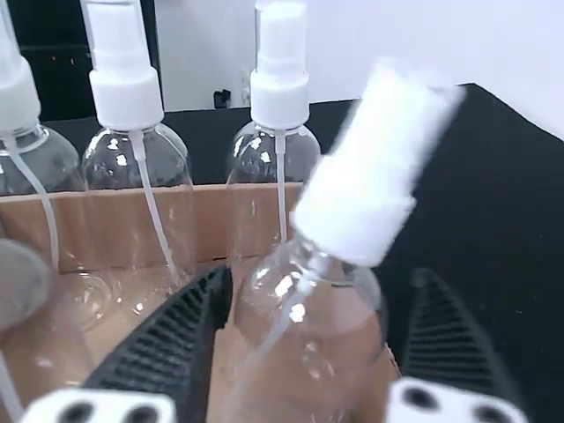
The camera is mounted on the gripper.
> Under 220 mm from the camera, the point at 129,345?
yep
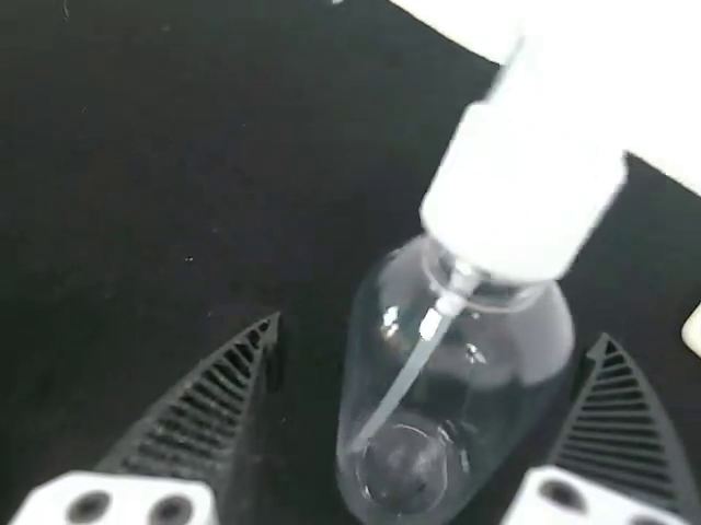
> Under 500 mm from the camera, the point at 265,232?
yep
